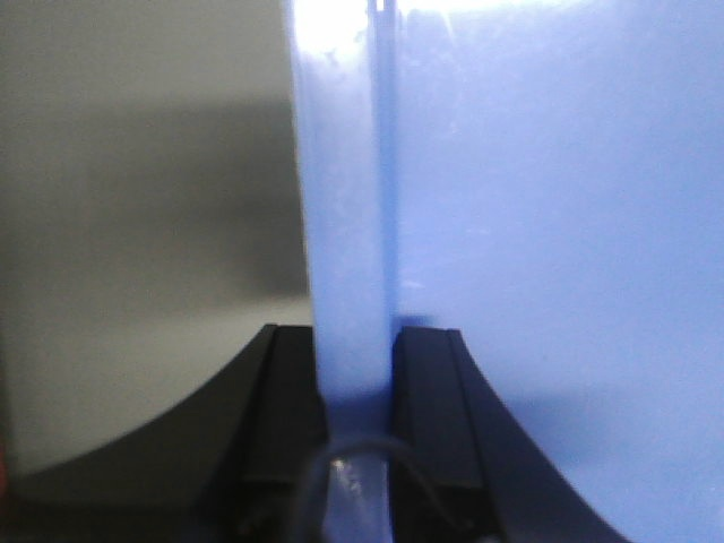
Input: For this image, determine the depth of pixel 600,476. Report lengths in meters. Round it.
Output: Approximately 0.15 m.
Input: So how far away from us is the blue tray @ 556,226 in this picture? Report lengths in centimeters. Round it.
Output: Approximately 13 cm.
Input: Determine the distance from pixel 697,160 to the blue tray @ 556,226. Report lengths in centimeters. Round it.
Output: Approximately 4 cm.
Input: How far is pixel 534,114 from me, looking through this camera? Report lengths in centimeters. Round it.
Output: Approximately 12 cm.
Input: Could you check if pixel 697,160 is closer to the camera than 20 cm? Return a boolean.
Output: True
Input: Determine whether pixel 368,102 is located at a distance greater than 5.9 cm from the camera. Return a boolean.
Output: True
